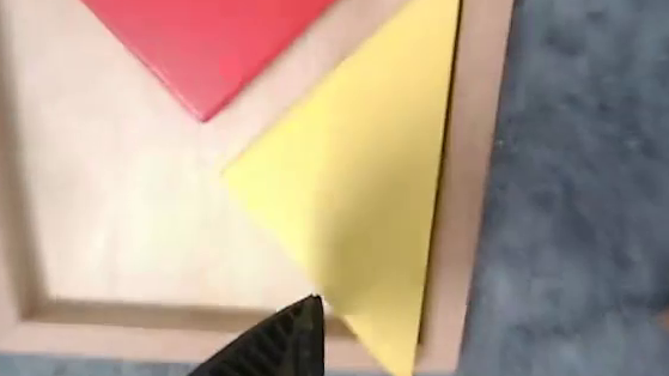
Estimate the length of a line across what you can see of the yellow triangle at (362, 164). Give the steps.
Actual size ≈ 4.4 cm
Endpoints: (247, 150), (437, 174)
Apparent size = √((437 − 247)² + (174 − 150)²) = 192 px
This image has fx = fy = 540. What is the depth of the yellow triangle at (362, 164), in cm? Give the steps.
Distance from the camera = focal length × actual size ÷ apparent size = 540 × 4.4 ÷ 192 = 12.4 cm
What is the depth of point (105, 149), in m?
0.128
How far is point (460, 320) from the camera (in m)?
0.136
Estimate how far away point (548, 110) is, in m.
0.125
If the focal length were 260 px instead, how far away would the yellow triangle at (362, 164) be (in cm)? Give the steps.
Distance from the camera = focal length × actual size ÷ apparent size = 260 × 4.4 ÷ 192 = 6.0 cm
